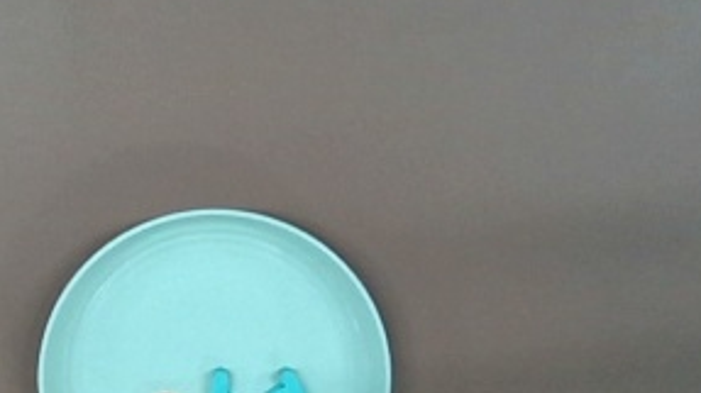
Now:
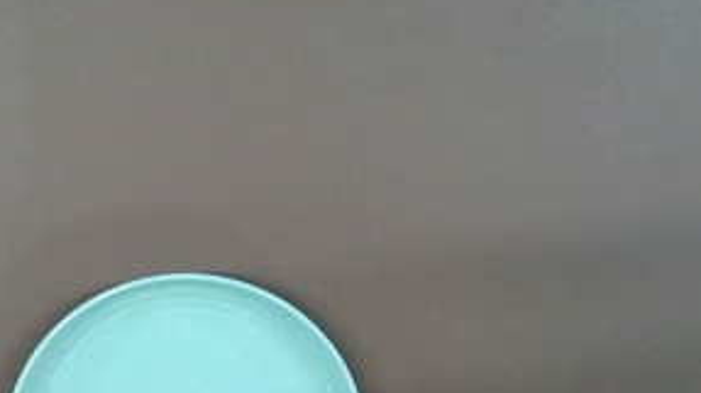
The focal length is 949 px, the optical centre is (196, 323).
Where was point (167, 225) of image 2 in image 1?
[201, 162]
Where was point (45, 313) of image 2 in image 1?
[79, 246]
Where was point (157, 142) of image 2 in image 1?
[193, 79]
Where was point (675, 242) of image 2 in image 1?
out of view
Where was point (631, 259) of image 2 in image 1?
[661, 205]
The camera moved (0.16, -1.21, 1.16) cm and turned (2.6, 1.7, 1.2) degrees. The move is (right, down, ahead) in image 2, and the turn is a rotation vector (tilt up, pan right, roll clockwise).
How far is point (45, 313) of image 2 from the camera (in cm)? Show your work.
Same point in image 1: (79, 246)
Lens distortion: small
With the camera's turn undone = (79, 246) rotated by (-2.6, -1.7, -1.2) degrees = (49, 292)
Disparity in y = 292 - 313 = -21 px
Pixels from centre = 292 - 323 = -31 px
Depth = (focal length × move down - pixels from centre × move ahead) / disparity = (949 × (-1.21) - (-31) × 1.16) / (-21) = (-1148.29 - (-35.96)) / (-21) = -1112.33 / (-21) = 53.0 cm
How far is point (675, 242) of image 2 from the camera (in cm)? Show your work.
Same point in image 1: out of view, so can't triangulate
Depth ≈ 52.5 cm
